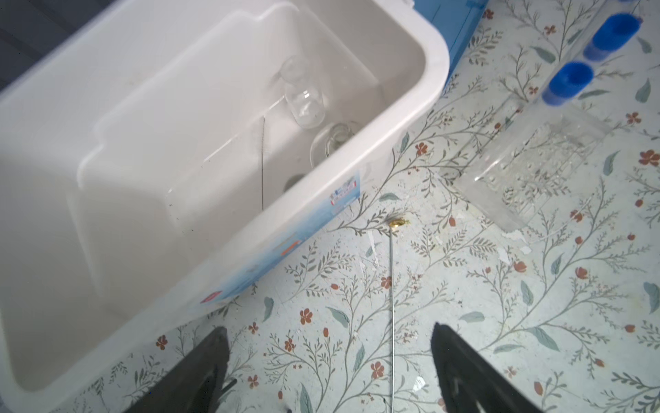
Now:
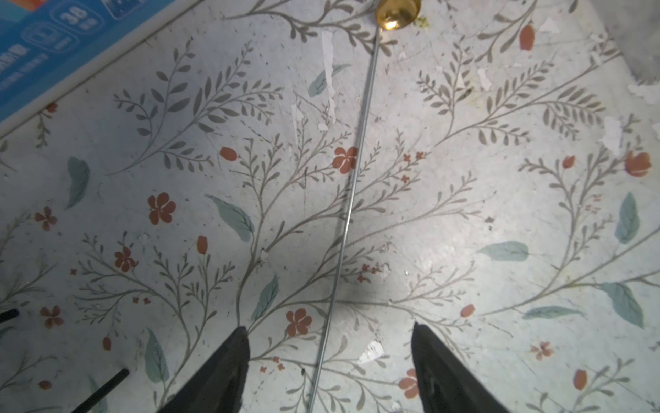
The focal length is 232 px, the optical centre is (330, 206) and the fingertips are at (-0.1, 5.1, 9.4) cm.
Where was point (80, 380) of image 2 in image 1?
out of view
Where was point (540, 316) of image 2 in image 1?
[502, 351]
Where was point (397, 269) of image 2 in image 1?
[422, 333]
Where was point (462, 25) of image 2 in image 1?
[423, 221]
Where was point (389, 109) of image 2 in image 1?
[401, 258]
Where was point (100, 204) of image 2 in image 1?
[278, 317]
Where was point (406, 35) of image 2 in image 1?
[402, 228]
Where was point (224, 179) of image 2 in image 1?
[333, 298]
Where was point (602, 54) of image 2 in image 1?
[485, 223]
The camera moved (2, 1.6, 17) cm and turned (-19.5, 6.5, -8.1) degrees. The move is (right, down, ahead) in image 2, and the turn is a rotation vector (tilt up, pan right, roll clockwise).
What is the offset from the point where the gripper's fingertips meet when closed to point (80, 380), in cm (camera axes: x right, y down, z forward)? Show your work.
Same point in image 1: out of view, so can't triangulate
Depth by eye ≈ 13.9 cm
Right of the camera ≈ -15.1 cm
Down from the camera ≈ 9.7 cm
Offset = (right, down, depth) - fingertips = (-15.1, 9.7, 13.9) - (-0.1, 5.1, 9.4) = (-15.0, 4.6, 4.5) cm
Is that point where the fingertips would close? no
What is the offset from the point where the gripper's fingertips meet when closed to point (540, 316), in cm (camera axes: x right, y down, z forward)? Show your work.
Same point in image 1: (502, 351)
Lens distortion: small
With the camera's turn undone = (502, 351) rotated by (19.5, -6.5, 8.1) degrees = (432, 268)
Disparity in x = 432 - 540 = -108 px
Pixels from centre = 432 - 330 = 102 px
Depth = (focal length · move right - pixels from centre · move ahead) / disparity = (232 · 2 - 102 · 17) / (-108) = (464 - 1734) / (-108) = -1270 / (-108) = 11.8 cm
Right of the camera ≈ 10.7 cm
Down from the camera ≈ 5.2 cm
Offset = (right, down, depth) - fingertips = (10.7, 5.2, 11.8) - (-0.1, 5.1, 9.4) = (10.8, 0.1, 2.4) cm
Is that point where the fingertips would close? no
